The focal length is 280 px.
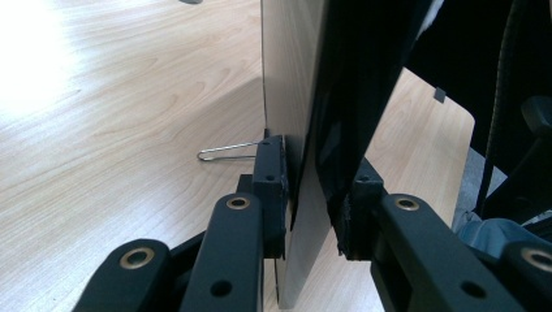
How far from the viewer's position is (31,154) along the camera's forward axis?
23.7 cm

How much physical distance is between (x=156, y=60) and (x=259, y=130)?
157 millimetres

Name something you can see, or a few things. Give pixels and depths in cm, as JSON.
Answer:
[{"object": "table", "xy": [117, 111], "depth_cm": 28.9}]

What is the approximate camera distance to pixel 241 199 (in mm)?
78

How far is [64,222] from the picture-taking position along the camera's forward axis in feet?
0.708

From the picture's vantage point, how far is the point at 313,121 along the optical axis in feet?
0.199

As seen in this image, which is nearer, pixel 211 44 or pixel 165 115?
pixel 165 115

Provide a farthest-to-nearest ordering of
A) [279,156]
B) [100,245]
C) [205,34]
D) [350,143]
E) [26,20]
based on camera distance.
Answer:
[205,34] → [26,20] → [100,245] → [279,156] → [350,143]

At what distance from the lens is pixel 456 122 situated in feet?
1.641

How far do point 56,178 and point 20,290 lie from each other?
0.085 meters

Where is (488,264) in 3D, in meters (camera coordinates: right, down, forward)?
(0.048, 0.025, 0.063)

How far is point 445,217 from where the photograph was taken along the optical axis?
355 millimetres

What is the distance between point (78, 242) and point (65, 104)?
143mm

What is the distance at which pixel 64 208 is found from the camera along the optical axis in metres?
0.221

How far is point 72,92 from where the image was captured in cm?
28.4

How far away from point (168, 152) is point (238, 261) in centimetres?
24.6

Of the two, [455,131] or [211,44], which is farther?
[455,131]

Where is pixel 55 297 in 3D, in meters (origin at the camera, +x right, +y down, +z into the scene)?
(-0.149, 0.095, 0.189)
